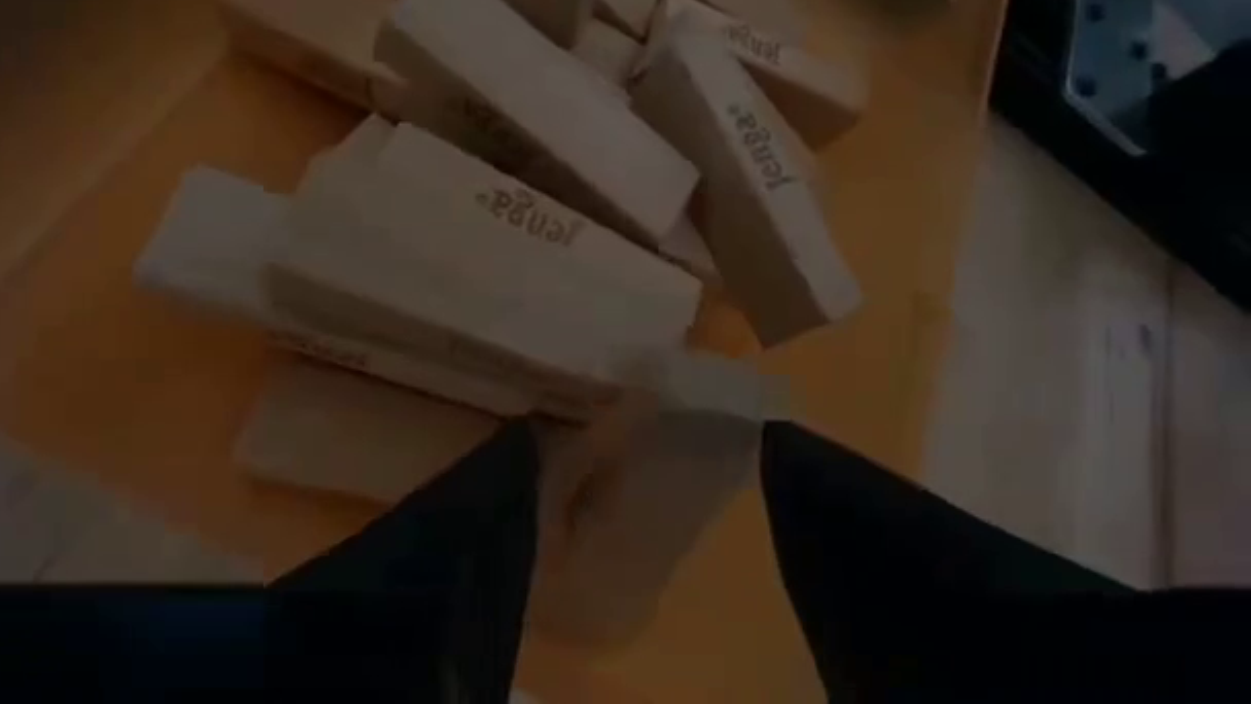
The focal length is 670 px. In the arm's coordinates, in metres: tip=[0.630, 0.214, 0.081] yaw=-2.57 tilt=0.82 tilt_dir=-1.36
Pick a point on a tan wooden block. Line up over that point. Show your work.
Tan wooden block: pixel (301, 15)
Spot straight below the gripper: (633, 468)
Offset right in the image ≈ -0.073 m
Offset up in the image ≈ 0.105 m
Image right, in the arm's axes = (cos(yaw), sin(yaw)) = (cos(-2.57), sin(-2.57)) = (-0.841, -0.541)
Image up, in the arm's axes = (-sin(yaw), cos(yaw)) = (0.541, -0.841)
Move = offset right · image right + offset up · image up = -0.073 · (-0.841, -0.541) + 0.105 · (0.541, -0.841) = (0.118, -0.049) m
Target = tip + move = (0.630, 0.214) + (0.118, -0.049) = (0.748, 0.165) m
Distance to move = √(0.118² + (-0.049)²) = 0.128 m
Already lined up (within 0.02 m)? 0.128 ≥ 0.02, so no
